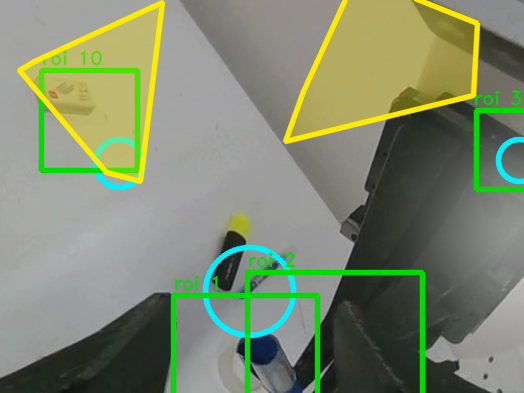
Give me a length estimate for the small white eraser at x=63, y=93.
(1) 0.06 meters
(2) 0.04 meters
1
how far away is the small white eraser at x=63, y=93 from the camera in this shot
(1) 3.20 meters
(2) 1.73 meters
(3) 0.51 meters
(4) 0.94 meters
3
